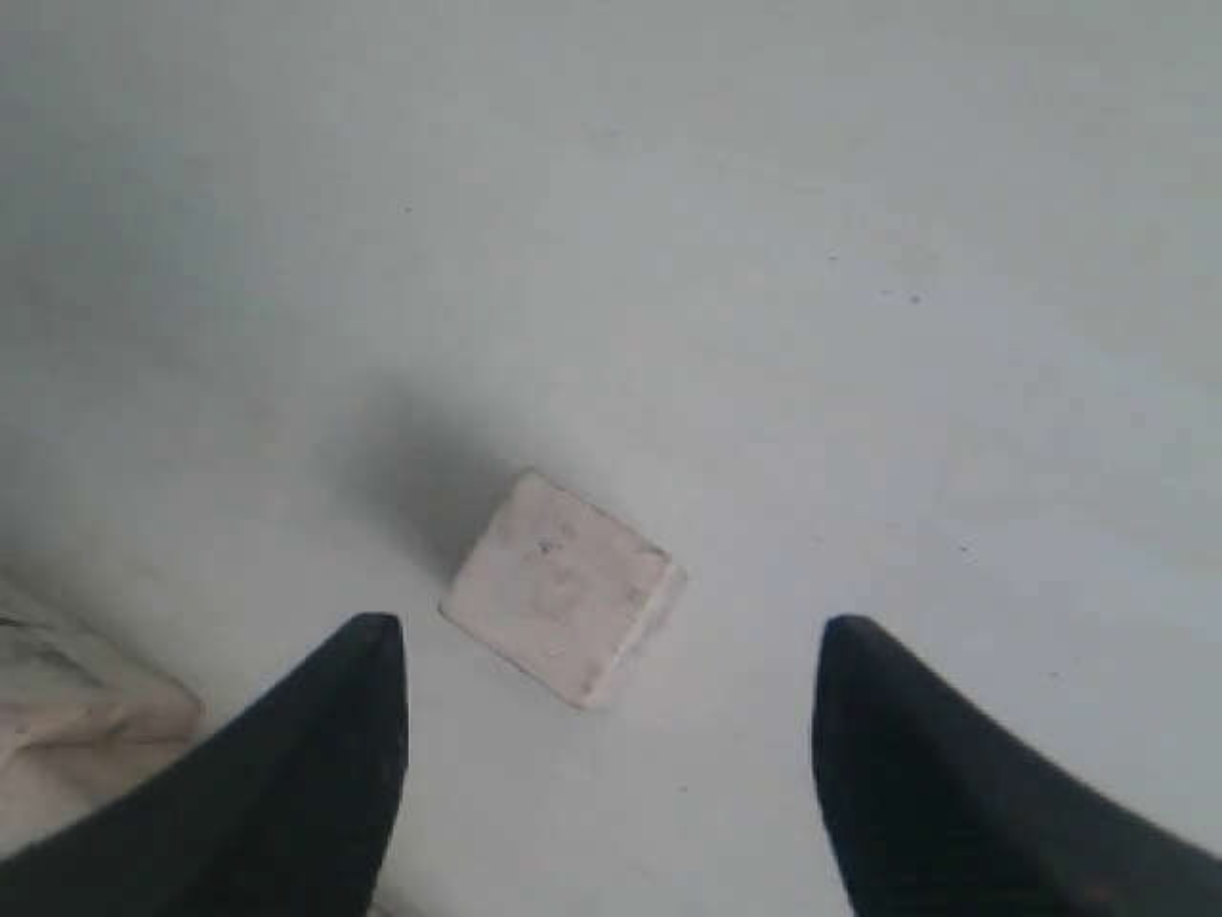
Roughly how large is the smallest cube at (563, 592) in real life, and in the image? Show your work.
Physical span ≈ 4.3 cm
Edge pixels: (480, 541), (644, 643)
Apparent span = sqrt((644 - 480)^2 + (643 - 541)^2) = 193 px
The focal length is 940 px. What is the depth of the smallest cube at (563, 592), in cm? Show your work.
Depth = focal length * physical span / apparent span = 940 * 4.3 / 193 = 20.9 cm
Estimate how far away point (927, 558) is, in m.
0.23
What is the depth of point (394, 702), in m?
0.11
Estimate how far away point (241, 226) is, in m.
0.29
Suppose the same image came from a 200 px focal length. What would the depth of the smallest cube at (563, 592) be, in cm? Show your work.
Depth = focal length * physical span / apparent span = 200 * 4.3 / 193 = 4.5 cm
